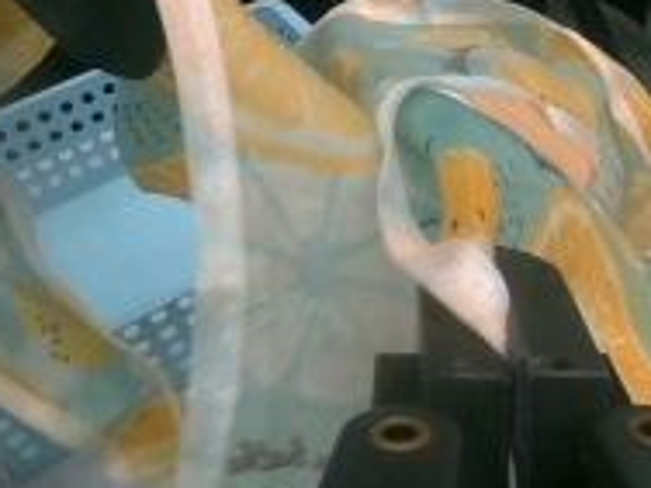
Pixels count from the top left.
Input: Point to the basket, then give the depth in cm.
Output: <98, 233>, 53 centimeters
